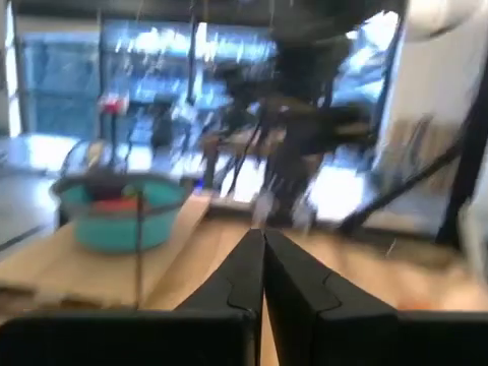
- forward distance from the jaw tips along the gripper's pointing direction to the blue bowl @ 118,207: 27.1 cm
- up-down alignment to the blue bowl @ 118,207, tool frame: 10.7 cm down
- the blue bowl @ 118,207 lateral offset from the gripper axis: 15.6 cm to the left
